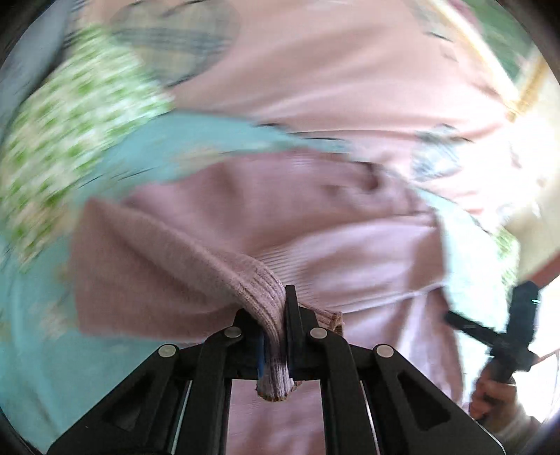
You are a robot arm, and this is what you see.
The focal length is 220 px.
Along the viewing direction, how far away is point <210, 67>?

~261 mm

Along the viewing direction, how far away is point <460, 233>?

~479 mm

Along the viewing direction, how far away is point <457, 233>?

~473 mm

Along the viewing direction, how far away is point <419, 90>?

~259 mm

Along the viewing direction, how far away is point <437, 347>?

~306 mm

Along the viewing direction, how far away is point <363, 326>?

~288 mm

